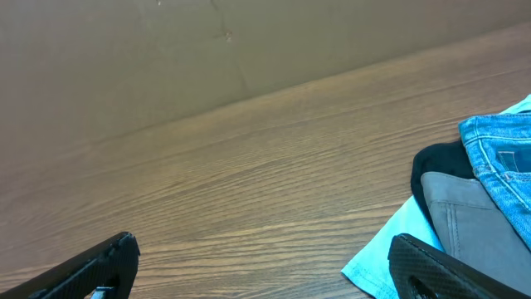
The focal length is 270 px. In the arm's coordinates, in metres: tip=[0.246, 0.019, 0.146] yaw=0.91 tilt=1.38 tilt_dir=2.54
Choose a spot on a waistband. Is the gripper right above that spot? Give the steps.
Waistband: pixel (496, 125)
Spot straight below the gripper: below the picture
Gap right in the picture ~ 0.222 m
Gap up in the picture ~ 0.197 m
Picture right, in the arm's axes = (cos(yaw), sin(yaw)) = (cos(0.91), sin(0.91)) = (0.614, 0.790)
Picture up, in the arm's axes = (-sin(yaw), cos(yaw)) = (-0.790, 0.614)
Move = gap right * picture right + gap up * picture up = 0.222 * (0.614, 0.790) + 0.197 * (-0.790, 0.614) = (-0.019, 0.296) m
New position = tip + move = (0.246, 0.019) + (-0.019, 0.296) = (0.227, 0.315) m
Distance to move = sqrt((-0.019)**2 + 0.296**2) = 0.297 m
Lined up (within 0.02 m)? 0.297 >= 0.02, so no
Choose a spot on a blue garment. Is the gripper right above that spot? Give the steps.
Blue garment: pixel (366, 270)
Spot straight below the gripper: below the picture
Gap right in the picture ~ 0.044 m
Gap up in the picture ~ 0.070 m
Picture right, in the arm's axes = (cos(yaw), sin(yaw)) = (cos(0.91), sin(0.91)) = (0.614, 0.790)
Picture up, in the arm's axes = (-sin(yaw), cos(yaw)) = (-0.790, 0.614)
Move = gap right * picture right + gap up * picture up = 0.044 * (0.614, 0.790) + 0.070 * (-0.790, 0.614) = (-0.028, 0.078) m
New position = tip + move = (0.246, 0.019) + (-0.028, 0.078) = (0.218, 0.097) m
Distance to move = sqrt((-0.028)**2 + 0.078**2) = 0.083 m
Lined up (within 0.02 m)? 0.083 >= 0.02, so no
